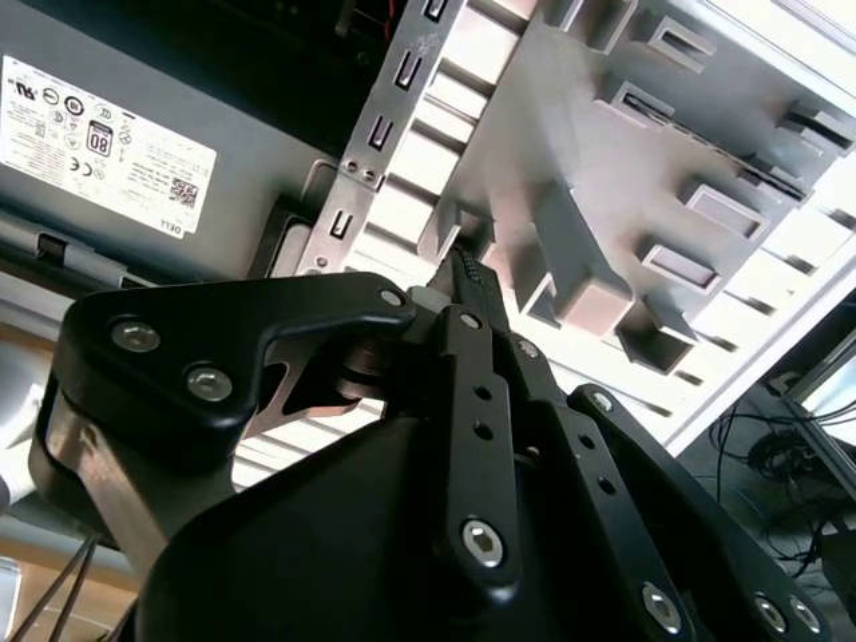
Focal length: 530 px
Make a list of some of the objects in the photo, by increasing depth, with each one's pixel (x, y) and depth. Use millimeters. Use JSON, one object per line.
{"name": "black cable", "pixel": [716, 432], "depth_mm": 1526}
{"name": "black cable", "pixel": [783, 456], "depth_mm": 1572}
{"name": "black cable", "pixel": [812, 555], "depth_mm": 1733}

